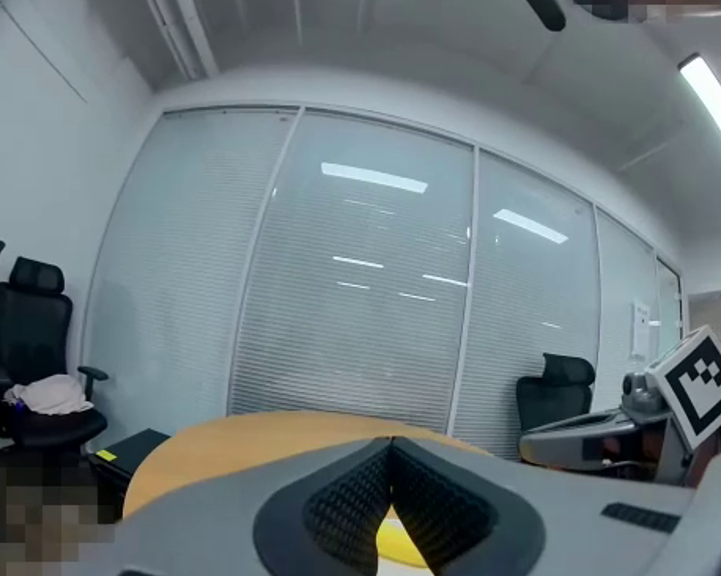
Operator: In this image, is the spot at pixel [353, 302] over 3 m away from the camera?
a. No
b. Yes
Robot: a. No
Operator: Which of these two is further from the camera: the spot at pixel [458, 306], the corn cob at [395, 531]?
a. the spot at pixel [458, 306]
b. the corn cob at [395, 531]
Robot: a. the spot at pixel [458, 306]
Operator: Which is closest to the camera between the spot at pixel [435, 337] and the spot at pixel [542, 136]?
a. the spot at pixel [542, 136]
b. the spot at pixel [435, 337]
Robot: b. the spot at pixel [435, 337]
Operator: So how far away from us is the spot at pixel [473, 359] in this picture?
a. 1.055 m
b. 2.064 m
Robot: a. 1.055 m
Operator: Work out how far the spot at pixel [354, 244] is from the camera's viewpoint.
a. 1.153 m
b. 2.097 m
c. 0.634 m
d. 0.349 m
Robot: a. 1.153 m
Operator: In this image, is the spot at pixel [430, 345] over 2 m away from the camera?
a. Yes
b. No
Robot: b. No
